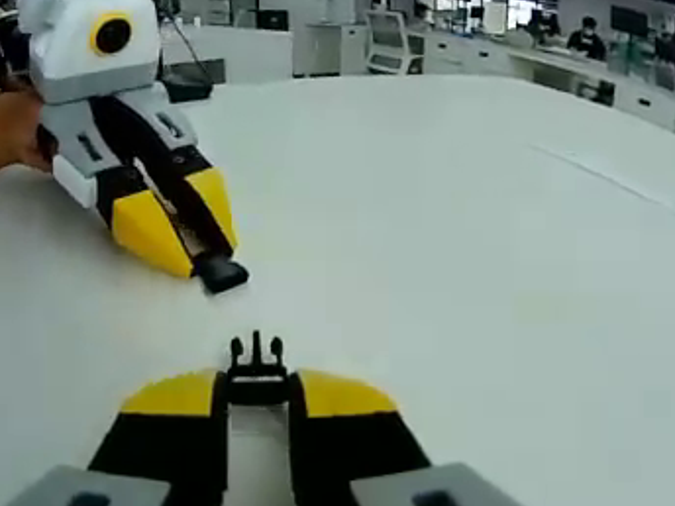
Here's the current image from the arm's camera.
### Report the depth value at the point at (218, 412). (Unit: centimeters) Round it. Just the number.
9

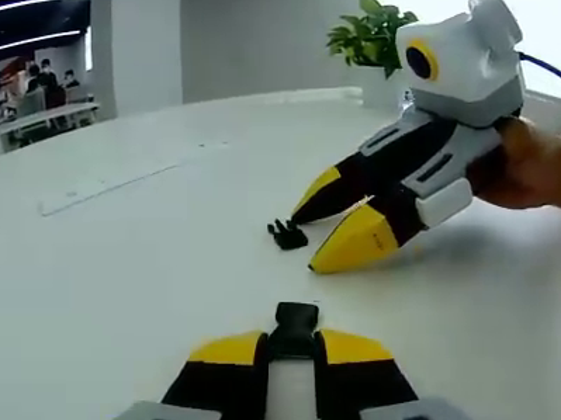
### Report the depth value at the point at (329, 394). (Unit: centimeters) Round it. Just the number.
7

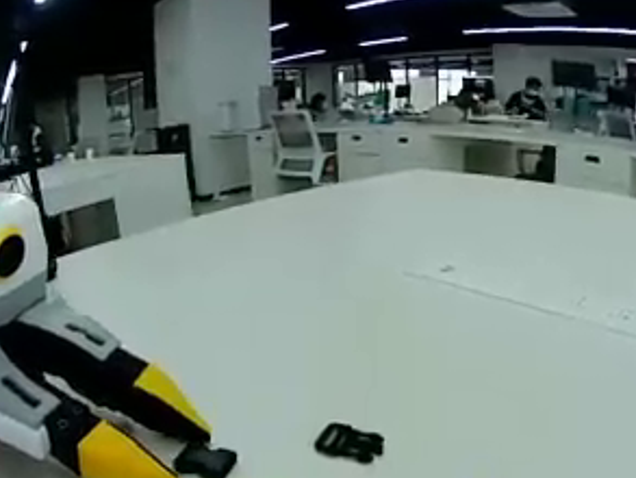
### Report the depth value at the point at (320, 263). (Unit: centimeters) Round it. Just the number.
47

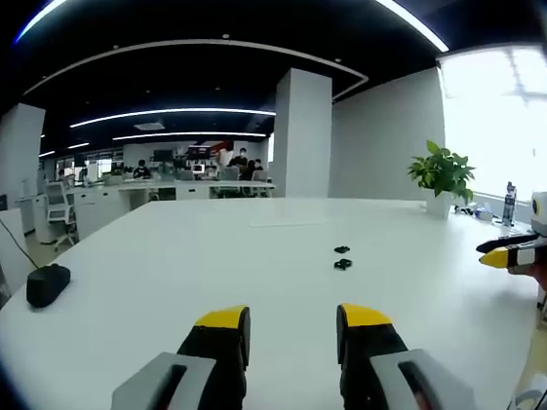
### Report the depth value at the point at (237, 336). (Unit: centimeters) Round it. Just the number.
7

